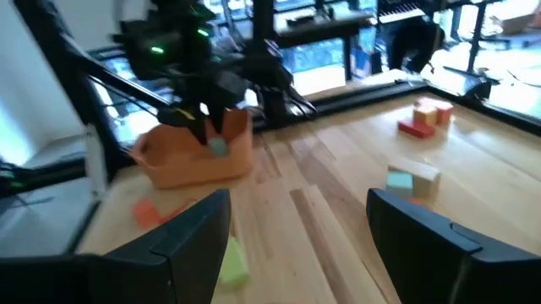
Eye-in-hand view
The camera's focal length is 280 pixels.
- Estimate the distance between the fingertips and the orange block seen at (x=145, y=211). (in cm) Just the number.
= 35.5
